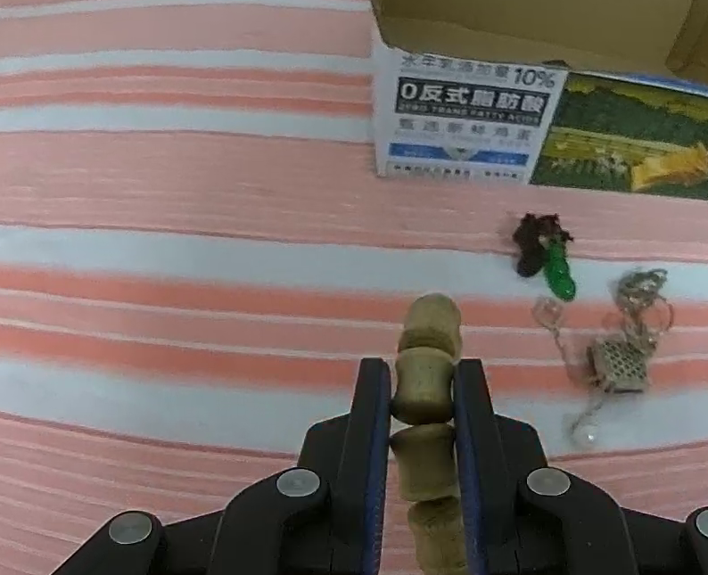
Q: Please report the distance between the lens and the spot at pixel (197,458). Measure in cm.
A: 19.9 cm
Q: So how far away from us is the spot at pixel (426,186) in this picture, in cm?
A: 29.9 cm
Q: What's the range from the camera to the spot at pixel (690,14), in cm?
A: 37.7 cm
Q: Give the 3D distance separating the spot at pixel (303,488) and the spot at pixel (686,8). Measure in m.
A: 0.503 m
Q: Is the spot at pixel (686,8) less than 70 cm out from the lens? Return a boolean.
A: true
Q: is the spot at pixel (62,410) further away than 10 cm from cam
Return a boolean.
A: true
